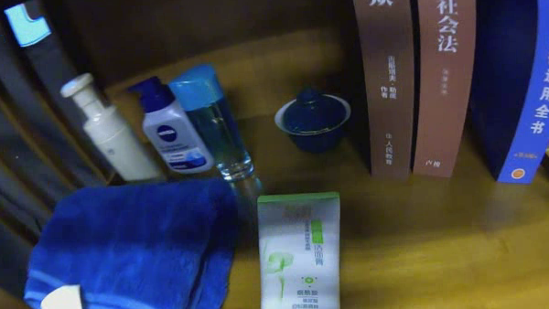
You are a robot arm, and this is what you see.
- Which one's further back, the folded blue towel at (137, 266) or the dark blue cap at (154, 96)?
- The dark blue cap.
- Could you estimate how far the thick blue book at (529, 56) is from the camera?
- 13.8 cm.
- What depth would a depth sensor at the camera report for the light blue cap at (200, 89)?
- 23.9 cm.
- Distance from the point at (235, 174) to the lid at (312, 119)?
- 10.0 cm.
